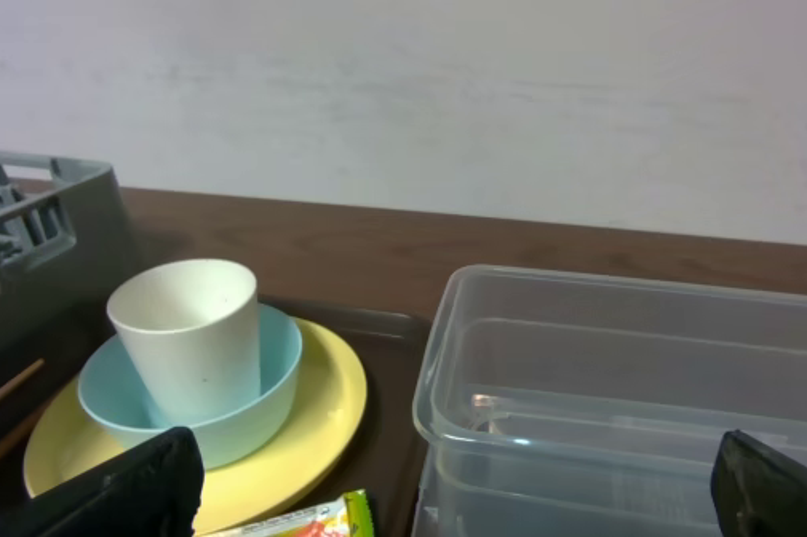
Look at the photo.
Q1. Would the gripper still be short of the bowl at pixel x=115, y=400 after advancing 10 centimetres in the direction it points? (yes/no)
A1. yes

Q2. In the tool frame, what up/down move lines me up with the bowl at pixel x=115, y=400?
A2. down: 10.6 centimetres

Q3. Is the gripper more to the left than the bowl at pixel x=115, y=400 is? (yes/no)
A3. no

